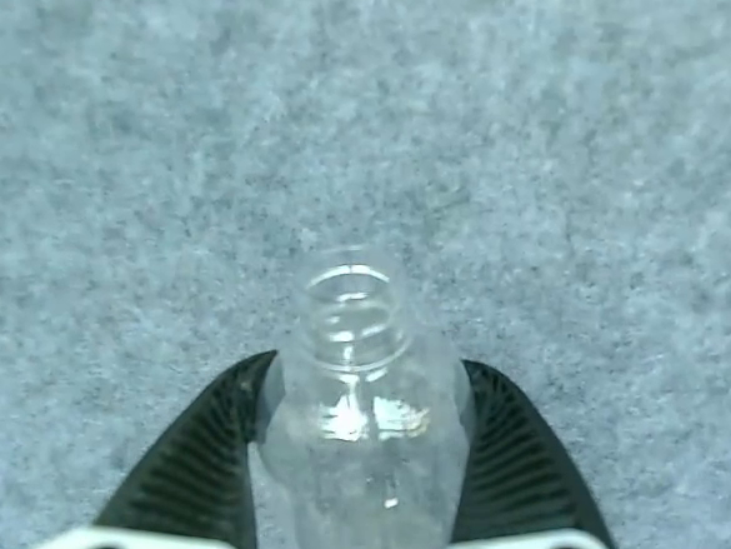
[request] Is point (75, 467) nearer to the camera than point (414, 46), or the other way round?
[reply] Point (414, 46)
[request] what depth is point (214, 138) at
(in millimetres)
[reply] 127 millimetres
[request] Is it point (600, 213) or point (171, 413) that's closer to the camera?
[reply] Point (600, 213)
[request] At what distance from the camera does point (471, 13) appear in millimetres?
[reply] 115 millimetres
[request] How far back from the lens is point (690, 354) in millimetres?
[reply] 144 millimetres
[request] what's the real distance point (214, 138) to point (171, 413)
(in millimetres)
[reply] 77 millimetres
